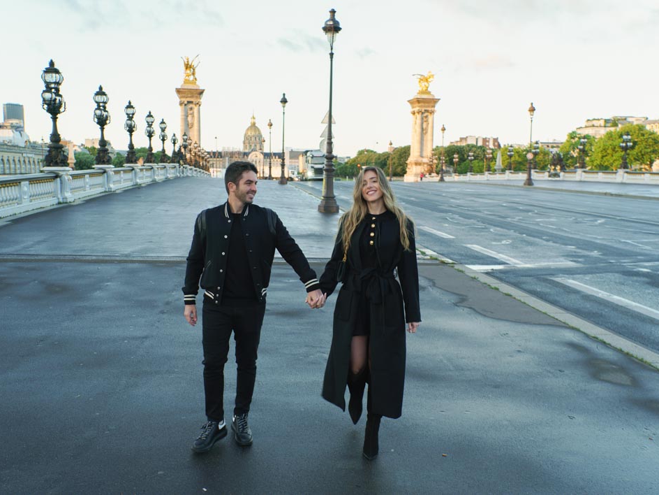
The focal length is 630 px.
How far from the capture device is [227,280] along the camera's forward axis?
424 centimetres

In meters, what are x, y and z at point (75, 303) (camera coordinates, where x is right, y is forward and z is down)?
(-3.31, 8.20, 0.72)

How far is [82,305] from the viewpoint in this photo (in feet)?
26.4

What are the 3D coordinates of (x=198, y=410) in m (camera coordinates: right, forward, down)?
(-1.01, 4.87, 1.26)

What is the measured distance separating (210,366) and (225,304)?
44 cm

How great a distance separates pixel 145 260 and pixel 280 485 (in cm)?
834

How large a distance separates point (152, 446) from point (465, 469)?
208cm

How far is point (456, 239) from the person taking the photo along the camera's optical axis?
1681 centimetres

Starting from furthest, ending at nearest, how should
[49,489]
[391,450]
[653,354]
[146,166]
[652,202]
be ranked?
[146,166], [652,202], [653,354], [391,450], [49,489]

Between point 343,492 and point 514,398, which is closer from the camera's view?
point 343,492

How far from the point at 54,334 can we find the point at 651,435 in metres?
5.73

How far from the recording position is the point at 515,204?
3094cm

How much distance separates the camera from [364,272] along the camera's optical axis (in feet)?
13.8

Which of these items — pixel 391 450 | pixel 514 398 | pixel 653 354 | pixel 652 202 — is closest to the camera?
pixel 391 450

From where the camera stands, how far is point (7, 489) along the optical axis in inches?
143

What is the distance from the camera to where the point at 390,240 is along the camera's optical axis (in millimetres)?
4221

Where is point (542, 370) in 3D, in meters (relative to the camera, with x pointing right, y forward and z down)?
(2.02, 6.01, 1.17)

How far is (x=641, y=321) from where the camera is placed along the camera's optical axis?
8.23m

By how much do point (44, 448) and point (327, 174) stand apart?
21174 millimetres

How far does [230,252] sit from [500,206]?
26.7 m

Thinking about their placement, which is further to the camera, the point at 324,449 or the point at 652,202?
the point at 652,202

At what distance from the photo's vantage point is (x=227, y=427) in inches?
181

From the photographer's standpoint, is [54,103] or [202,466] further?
[54,103]
